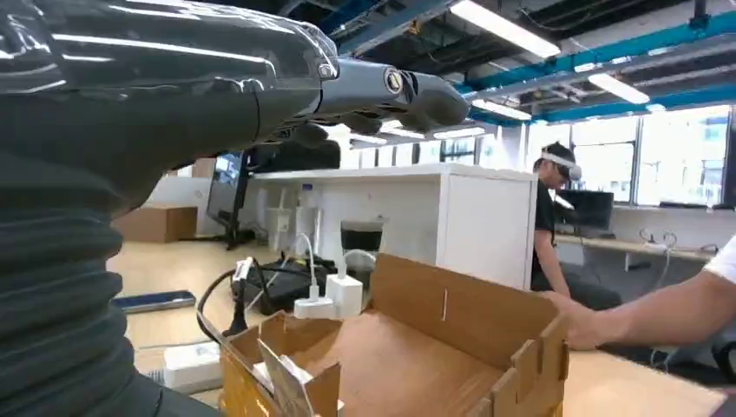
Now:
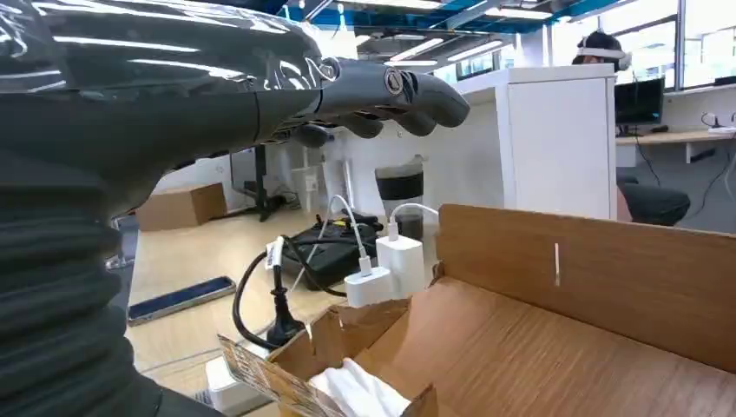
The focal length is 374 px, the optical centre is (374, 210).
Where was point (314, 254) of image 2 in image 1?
[274, 281]
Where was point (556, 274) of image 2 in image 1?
[444, 312]
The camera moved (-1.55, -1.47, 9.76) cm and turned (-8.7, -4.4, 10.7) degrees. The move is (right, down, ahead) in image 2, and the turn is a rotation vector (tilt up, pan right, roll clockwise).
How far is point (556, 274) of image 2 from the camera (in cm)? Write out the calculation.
Same point in image 1: (444, 312)
Lens distortion: small
Without the rotation = (444, 312) rotated by (8.7, 4.4, -10.7) degrees = (484, 237)
Shift in x = 484 - 556 = -72 px
Pixels from centre = 484 - 374 = 110 px
Depth = (focal length * move right - pixels from centre * move ahead) / shift = (374 * (-1.55) - 110 * 9.76) / (-72) = (-579.7 - 1073.6) / (-72) = -1653.3 / (-72) = 23.0 cm
